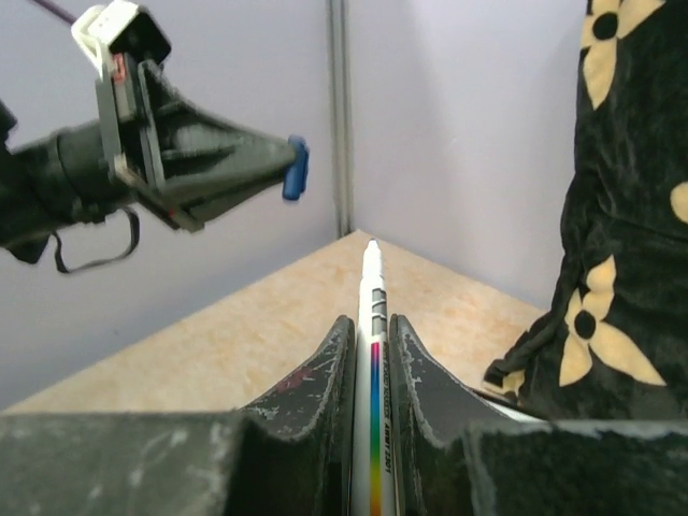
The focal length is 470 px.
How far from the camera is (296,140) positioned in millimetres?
294

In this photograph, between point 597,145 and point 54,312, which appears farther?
point 54,312

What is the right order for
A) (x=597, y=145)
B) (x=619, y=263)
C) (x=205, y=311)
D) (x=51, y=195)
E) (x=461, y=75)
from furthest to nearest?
(x=205, y=311)
(x=461, y=75)
(x=597, y=145)
(x=619, y=263)
(x=51, y=195)

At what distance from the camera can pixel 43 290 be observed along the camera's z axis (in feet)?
2.293

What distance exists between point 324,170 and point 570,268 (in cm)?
60.3

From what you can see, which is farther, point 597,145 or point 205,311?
point 205,311

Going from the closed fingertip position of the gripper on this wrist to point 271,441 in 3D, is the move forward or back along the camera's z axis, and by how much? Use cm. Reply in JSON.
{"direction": "back", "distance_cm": 11.4}

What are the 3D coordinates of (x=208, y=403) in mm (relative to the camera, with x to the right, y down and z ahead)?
(-184, 198, 650)

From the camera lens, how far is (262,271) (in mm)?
975

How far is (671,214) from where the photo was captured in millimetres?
404

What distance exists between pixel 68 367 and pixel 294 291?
0.369 metres

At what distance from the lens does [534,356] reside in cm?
57.3

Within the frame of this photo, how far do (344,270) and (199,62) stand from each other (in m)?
0.435

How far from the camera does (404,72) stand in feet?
2.735

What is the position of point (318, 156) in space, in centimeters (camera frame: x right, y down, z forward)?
(-5.0, -21.0, 97.4)

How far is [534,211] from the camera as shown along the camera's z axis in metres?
0.752

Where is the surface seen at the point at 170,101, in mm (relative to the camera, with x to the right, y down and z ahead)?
(-110, -100, 307)

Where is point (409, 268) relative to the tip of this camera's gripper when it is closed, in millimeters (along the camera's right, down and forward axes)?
(120, -1, 771)

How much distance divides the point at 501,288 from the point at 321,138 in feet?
1.539

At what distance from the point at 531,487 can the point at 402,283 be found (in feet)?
2.800

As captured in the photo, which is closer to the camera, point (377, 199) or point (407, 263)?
point (407, 263)

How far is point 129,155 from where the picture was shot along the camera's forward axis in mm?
281

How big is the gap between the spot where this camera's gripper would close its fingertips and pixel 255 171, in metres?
0.171

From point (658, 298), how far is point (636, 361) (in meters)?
0.068

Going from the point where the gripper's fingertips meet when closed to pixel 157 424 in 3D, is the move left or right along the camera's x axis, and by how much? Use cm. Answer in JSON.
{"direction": "left", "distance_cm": 2.4}

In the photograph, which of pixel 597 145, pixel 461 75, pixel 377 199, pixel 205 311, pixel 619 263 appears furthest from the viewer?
pixel 377 199

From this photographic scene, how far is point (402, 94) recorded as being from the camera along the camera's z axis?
2.800 feet
